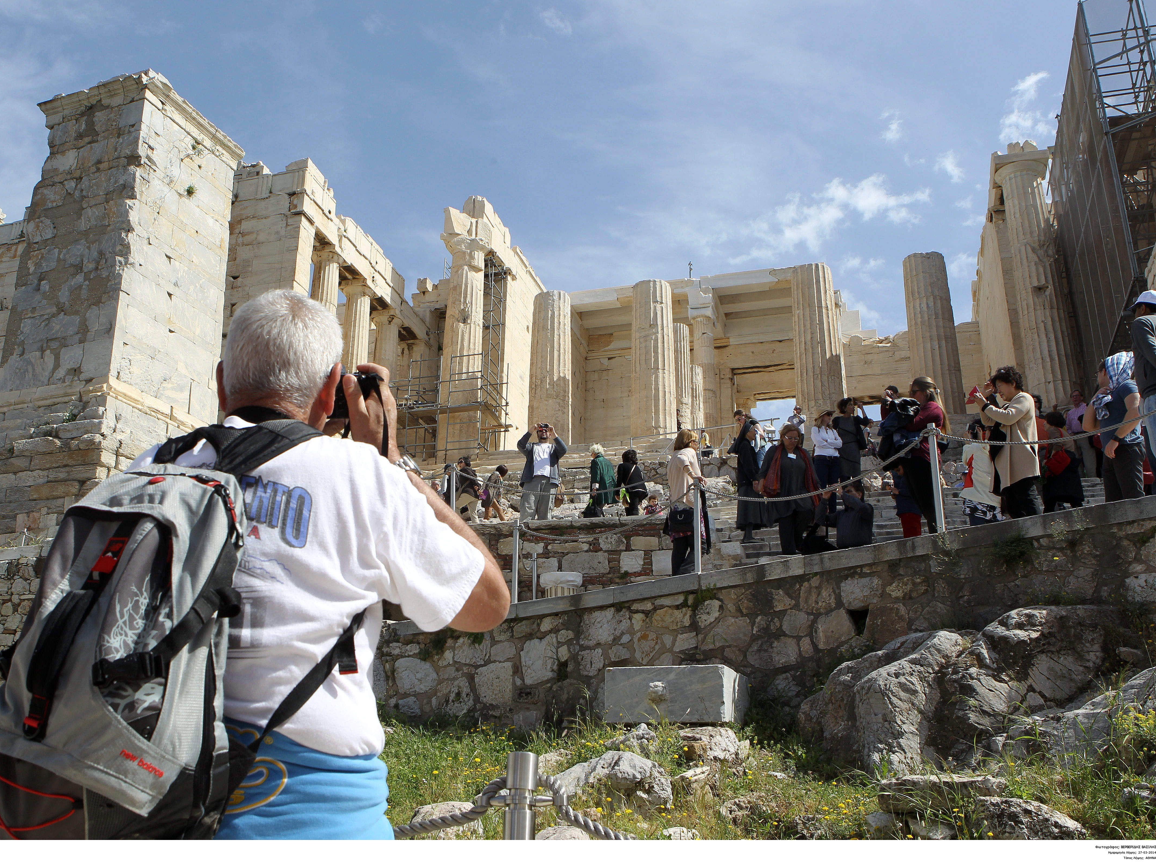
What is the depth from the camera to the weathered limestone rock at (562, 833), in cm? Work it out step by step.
Opposite edges: (535, 834), (588, 834)
Real size across the view ~ 25.2 cm
Size in the image = 588 - 535 = 53 px
Focal length ~ 1020 px
Distance from the camera = focal length * real size / size in the image = 1020 * 25.2 / 53 = 485.0 cm
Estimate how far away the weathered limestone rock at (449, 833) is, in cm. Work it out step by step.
Opposite edges: (412, 821), (481, 821)
Real size across the view ~ 36.7 cm
Size in the image = 481 - 412 = 69 px
Distance from the camera = focal length * real size / size in the image = 1020 * 36.7 / 69 = 542.5 cm
